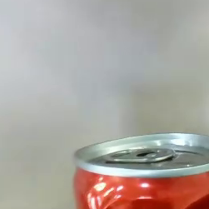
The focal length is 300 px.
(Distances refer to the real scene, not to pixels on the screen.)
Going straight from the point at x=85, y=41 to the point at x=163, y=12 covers 5.0 centimetres.
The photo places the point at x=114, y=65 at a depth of 18.4 centimetres.
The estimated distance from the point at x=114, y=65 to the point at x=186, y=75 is 4.5 centimetres.
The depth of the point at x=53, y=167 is 20.3 centimetres.
